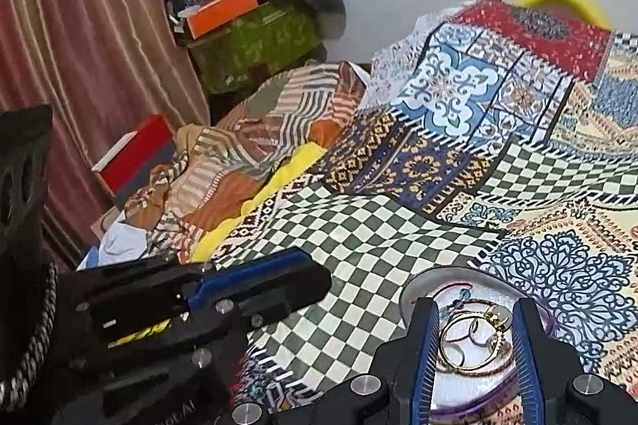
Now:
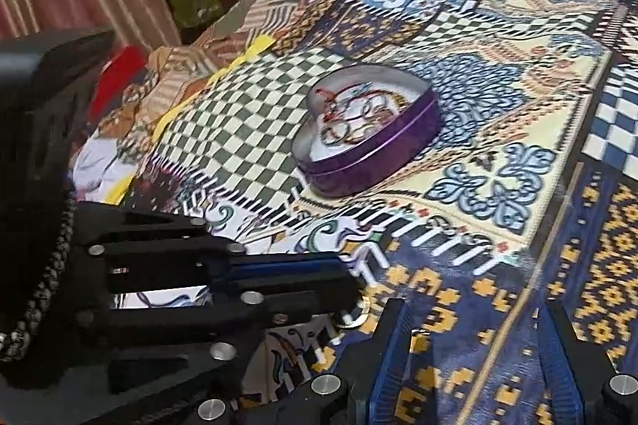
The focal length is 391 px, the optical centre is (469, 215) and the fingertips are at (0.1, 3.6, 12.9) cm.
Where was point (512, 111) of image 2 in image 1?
[629, 337]
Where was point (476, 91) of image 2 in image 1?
[586, 301]
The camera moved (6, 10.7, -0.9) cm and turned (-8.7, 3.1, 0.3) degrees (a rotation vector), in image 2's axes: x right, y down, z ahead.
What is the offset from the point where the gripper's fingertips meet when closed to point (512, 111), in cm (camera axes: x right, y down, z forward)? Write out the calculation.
Same point in image 1: (629, 337)
Lens distortion: too large to triangulate
Depth by eye ≈ 24.6 cm
Right of the camera ≈ 2.8 cm
Down from the camera ≈ -6.7 cm
Offset = (right, down, depth) - fingertips = (2.8, -6.7, 24.6) - (0.1, 3.6, 12.9) = (2.7, -10.3, 11.7) cm
Between the fingers? no
